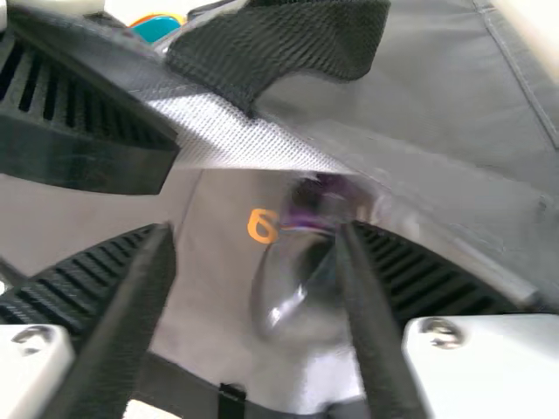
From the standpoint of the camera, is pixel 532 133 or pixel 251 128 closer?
pixel 251 128

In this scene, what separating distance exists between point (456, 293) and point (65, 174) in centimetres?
11.0

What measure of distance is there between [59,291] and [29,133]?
42 mm

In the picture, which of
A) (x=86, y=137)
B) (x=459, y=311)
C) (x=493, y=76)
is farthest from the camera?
(x=493, y=76)

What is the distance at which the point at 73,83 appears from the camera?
4.01 inches

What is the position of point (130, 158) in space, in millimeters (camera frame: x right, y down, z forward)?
(-45, -15, 103)

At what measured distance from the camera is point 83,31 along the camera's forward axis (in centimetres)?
9.9

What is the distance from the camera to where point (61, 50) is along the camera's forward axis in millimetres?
104

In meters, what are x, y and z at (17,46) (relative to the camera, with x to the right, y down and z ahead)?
(-0.076, -0.047, 0.099)

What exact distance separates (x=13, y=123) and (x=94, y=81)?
0.094ft

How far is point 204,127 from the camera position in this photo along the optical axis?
11.5cm

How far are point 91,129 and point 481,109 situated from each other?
0.360m

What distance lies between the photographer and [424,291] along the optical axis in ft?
0.260

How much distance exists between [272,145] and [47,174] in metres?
0.068

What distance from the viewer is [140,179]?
4.36 inches

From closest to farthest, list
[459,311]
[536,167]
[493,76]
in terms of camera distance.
1. [459,311]
2. [536,167]
3. [493,76]

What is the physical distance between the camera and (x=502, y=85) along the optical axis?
34.1cm

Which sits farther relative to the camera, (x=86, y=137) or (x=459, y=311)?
(x=86, y=137)

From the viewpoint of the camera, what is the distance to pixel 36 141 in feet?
0.297

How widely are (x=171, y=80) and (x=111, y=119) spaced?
2.2 centimetres

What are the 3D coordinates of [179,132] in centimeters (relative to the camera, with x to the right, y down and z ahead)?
(-3.4, -2.6, 11.6)

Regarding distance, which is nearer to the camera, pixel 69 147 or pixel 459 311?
pixel 459 311

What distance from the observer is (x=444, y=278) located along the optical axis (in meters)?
0.083
